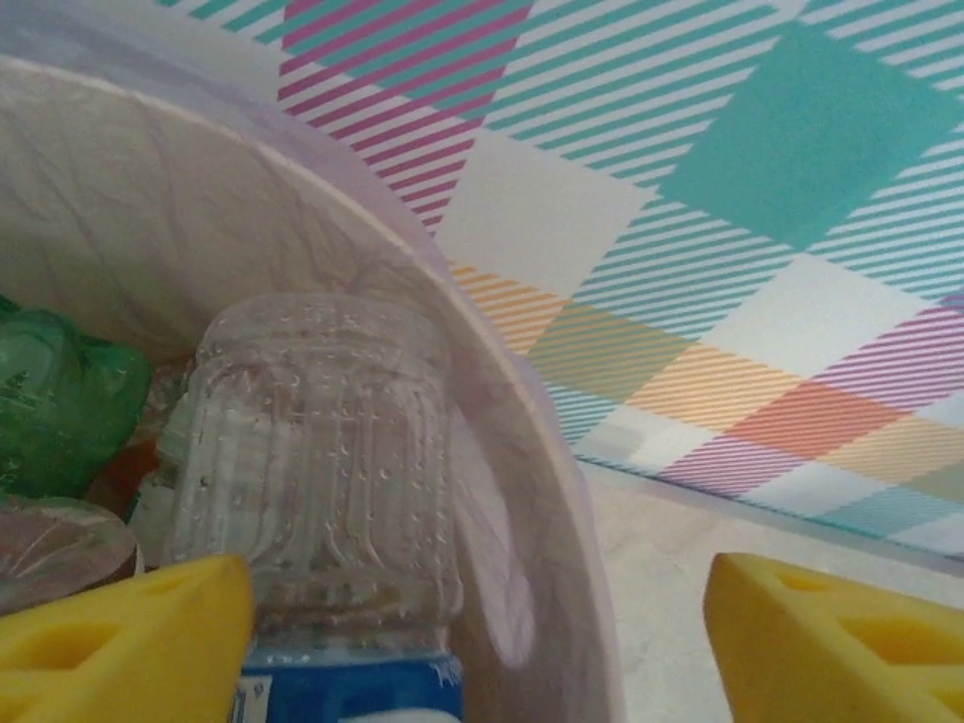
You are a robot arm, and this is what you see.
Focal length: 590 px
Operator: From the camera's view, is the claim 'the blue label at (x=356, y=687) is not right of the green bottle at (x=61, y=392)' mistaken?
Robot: yes
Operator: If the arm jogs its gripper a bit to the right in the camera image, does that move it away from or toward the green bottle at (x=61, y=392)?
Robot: away from
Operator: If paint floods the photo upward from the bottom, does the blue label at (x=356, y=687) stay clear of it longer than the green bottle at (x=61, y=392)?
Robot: no
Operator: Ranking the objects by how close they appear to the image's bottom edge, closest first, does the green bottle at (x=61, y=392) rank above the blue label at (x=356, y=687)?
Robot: no
